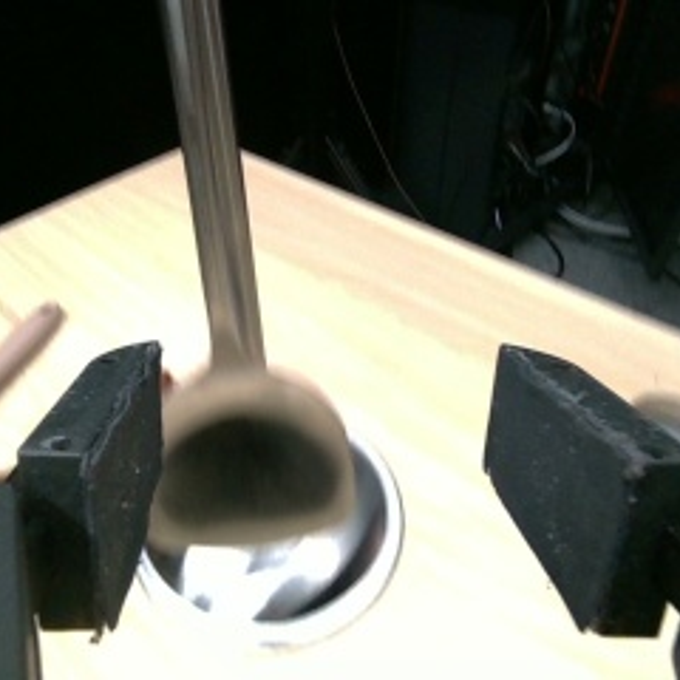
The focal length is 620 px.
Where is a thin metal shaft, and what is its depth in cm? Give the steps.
Location: (211, 109)
Opposite edges: (189, 186), (242, 178)
Size in pixels = √((242 − 189)² + (186 − 178)²) = 54 px
Actual size ≈ 1.8 cm
Depth = focal length × actual size / size in pixels = 620 × 1.8 / 54 = 20.7 cm
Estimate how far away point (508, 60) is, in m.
1.22
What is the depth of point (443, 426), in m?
0.37
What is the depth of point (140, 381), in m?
0.09
